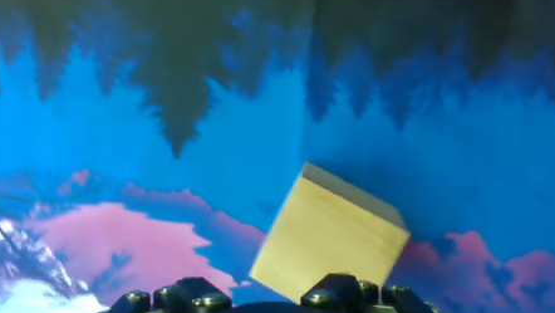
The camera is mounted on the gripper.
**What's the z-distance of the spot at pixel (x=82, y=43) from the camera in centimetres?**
34.3

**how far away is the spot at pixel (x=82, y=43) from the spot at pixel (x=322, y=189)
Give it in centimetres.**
17.5

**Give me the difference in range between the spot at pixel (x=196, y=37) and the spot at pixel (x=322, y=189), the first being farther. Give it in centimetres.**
5.3

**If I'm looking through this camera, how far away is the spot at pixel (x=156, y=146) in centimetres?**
34.7

